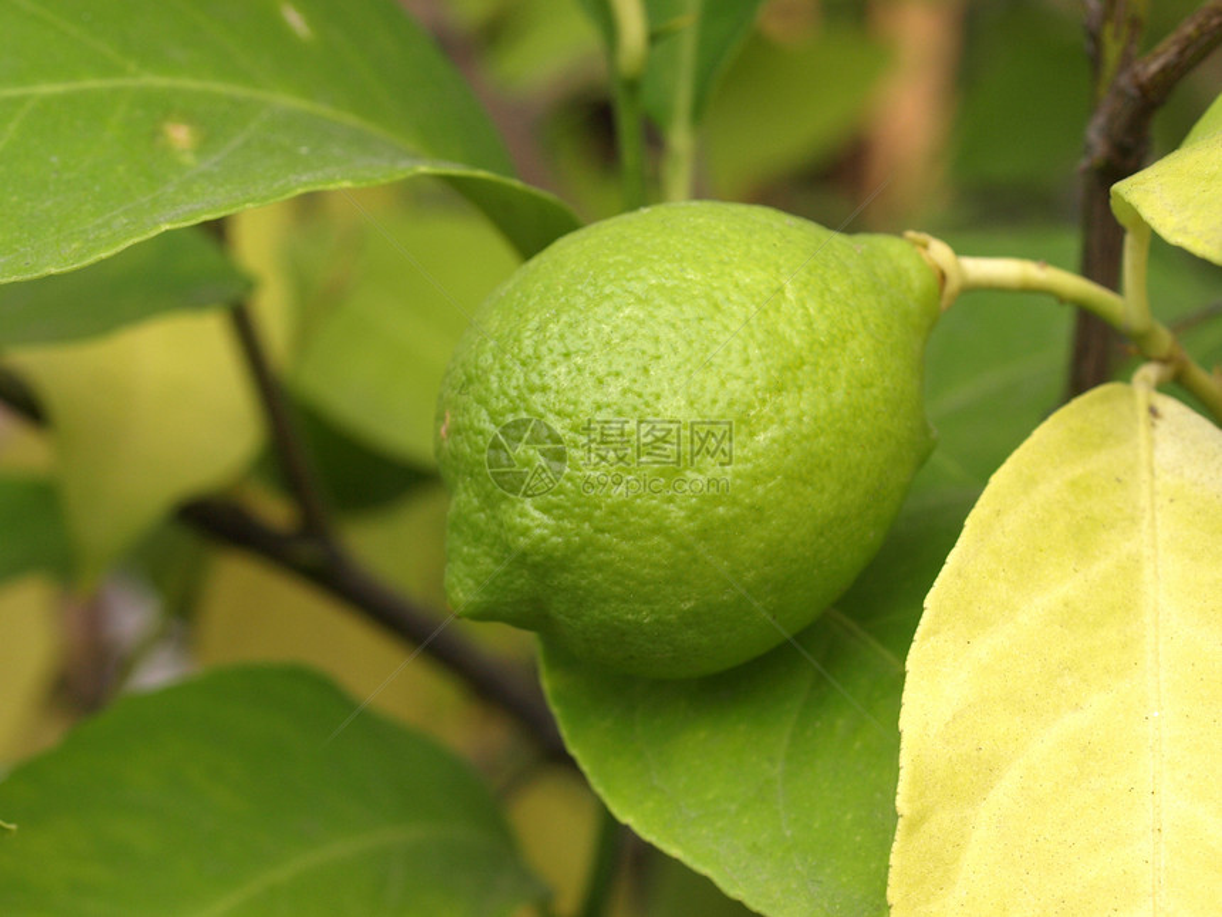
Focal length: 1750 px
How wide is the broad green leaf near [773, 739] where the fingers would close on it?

57 mm

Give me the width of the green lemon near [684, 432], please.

53 mm

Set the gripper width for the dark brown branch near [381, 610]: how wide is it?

6 mm

